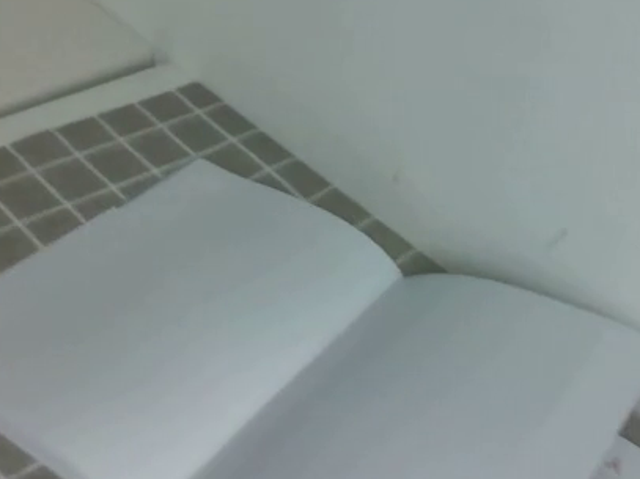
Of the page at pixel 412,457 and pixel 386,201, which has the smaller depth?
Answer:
the page at pixel 412,457
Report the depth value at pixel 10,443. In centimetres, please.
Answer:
56.1 centimetres
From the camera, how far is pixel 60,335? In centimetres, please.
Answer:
60.5 centimetres
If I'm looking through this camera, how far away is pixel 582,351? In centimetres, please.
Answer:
60.6 centimetres
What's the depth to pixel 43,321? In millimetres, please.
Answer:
611 millimetres
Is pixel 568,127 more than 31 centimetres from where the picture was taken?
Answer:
yes
